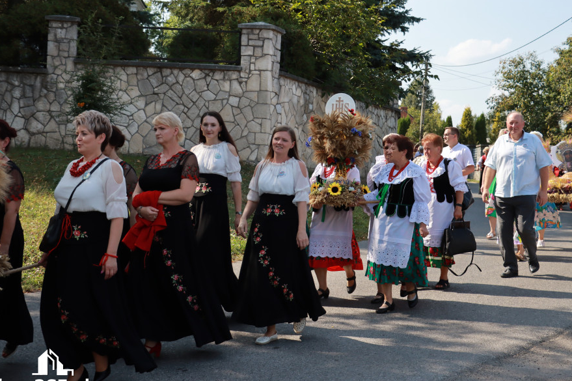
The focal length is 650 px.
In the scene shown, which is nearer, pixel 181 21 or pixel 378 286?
pixel 378 286

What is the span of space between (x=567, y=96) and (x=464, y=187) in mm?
24567

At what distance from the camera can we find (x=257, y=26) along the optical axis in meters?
16.6

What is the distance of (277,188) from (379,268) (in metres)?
1.81

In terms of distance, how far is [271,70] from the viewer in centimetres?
1668

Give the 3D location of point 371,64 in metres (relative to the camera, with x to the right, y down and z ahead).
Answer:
(3.06, -4.50, 23.24)

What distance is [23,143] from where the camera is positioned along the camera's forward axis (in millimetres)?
16510

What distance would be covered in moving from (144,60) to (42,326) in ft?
43.9

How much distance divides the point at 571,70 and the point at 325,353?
95.3 feet

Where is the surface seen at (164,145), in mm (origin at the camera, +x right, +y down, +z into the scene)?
(-1007, -372, 5357)

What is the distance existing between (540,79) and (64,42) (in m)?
25.4

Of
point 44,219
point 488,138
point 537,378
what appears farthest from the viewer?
point 488,138

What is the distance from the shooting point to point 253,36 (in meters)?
16.6

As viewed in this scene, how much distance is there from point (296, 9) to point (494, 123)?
23005 millimetres

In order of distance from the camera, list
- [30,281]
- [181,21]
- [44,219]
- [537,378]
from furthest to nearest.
1. [181,21]
2. [44,219]
3. [30,281]
4. [537,378]

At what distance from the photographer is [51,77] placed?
16.4 meters

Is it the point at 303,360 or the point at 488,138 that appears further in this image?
the point at 488,138

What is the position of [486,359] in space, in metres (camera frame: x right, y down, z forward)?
(1.67, 1.41, 5.45)

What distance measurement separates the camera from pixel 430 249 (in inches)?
328

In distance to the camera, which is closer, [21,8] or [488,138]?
[21,8]

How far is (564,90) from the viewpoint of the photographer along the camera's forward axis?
3027 cm

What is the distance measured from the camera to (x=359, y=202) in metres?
7.36

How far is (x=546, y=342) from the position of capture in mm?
5969
